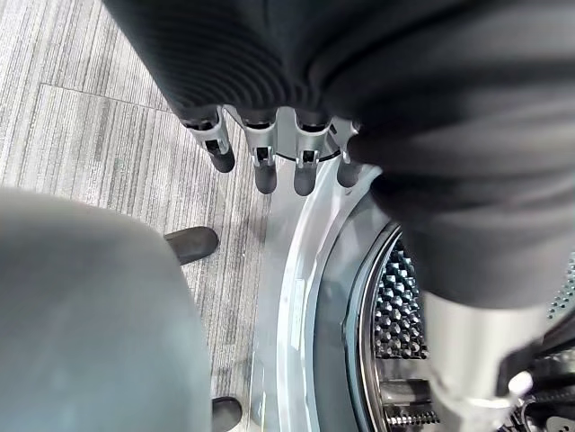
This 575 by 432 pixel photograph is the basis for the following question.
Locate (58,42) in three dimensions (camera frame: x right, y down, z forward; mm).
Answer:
(-471, -379, 556)

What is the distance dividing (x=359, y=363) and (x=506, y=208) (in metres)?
0.280

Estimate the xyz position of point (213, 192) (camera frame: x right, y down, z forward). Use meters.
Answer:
(-0.177, -0.088, 0.617)

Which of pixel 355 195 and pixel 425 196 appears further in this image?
pixel 355 195

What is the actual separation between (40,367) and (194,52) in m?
0.105

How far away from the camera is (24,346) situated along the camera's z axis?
85 millimetres

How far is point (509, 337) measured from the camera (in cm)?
8.8

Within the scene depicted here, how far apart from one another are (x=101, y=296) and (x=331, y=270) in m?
0.256

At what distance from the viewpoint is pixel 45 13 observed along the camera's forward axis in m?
0.552

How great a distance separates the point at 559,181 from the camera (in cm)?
6.2

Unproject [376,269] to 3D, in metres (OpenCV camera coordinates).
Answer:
(0.091, 0.041, 0.306)

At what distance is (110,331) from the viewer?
0.353ft

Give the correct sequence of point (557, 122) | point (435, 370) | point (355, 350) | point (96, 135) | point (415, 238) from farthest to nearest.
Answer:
point (96, 135)
point (355, 350)
point (435, 370)
point (415, 238)
point (557, 122)

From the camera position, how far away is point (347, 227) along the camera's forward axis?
0.326 metres

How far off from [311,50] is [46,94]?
72.0 cm

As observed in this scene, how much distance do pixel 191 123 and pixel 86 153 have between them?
56.6 cm

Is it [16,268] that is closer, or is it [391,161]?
[391,161]

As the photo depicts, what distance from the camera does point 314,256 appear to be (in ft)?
1.127

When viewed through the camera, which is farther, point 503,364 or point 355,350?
point 355,350

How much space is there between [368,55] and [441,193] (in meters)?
0.036

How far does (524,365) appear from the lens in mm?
98

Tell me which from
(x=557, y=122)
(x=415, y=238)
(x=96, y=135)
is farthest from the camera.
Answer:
(x=96, y=135)

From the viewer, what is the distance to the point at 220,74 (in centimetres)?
8.7
